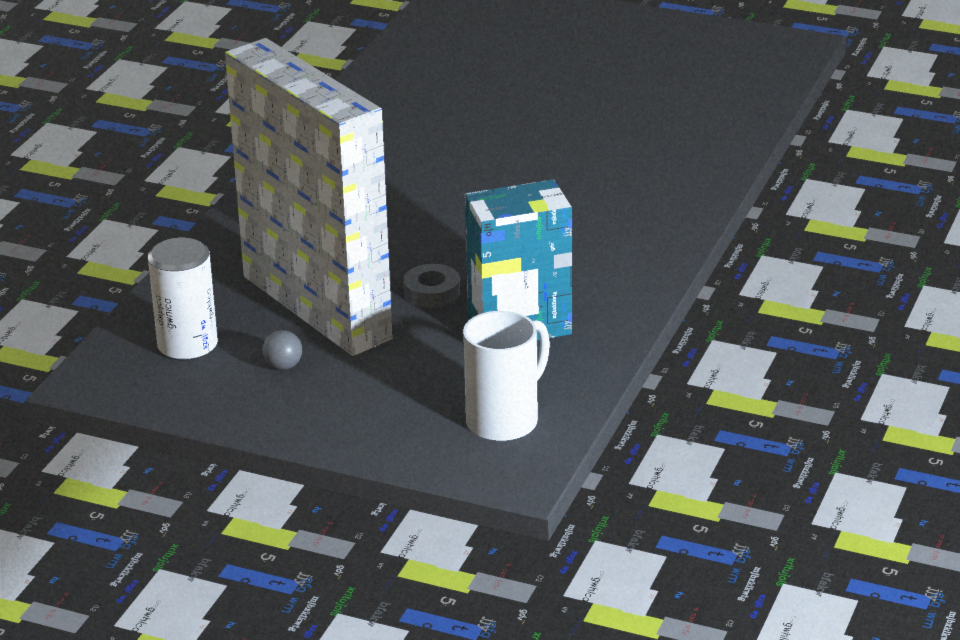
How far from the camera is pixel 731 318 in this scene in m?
4.14

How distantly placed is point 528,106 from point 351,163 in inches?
25.37

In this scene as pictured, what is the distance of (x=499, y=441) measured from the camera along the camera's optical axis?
2568 mm

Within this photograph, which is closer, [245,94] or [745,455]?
[245,94]

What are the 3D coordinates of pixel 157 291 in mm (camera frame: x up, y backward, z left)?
(31, -2665, 347)

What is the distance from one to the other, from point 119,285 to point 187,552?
76.9cm

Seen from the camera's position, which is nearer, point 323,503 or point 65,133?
point 323,503

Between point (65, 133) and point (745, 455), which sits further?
point (65, 133)

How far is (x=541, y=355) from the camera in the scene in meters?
2.61

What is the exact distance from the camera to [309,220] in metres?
2.68

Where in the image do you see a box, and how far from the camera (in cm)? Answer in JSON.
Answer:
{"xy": [311, 194], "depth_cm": 265.2}

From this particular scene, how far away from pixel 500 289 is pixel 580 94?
605mm

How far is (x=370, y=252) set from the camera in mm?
2656

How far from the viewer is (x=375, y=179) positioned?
8.581ft

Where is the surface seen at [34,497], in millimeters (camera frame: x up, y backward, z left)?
(-269, -3755, 676)

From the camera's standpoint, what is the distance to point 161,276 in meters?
2.65

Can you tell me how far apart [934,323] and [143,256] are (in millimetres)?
1370

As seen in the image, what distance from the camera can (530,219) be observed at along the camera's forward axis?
264.0cm
